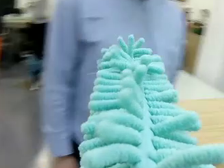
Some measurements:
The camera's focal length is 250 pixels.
closest to cam between pixel (7, 110) and pixel (153, 38)?
pixel (153, 38)

Depth reading at pixel (61, 18) (m)? Digits only.
0.69

how far behind pixel (51, 45), depth-wise, is pixel (16, 84) (m)? Digits only.
2.88

Is pixel (31, 127) less than 1 meter away from where the picture was taken?
no

Find the depth of pixel (26, 142). I need it in m. Digits only.
2.32

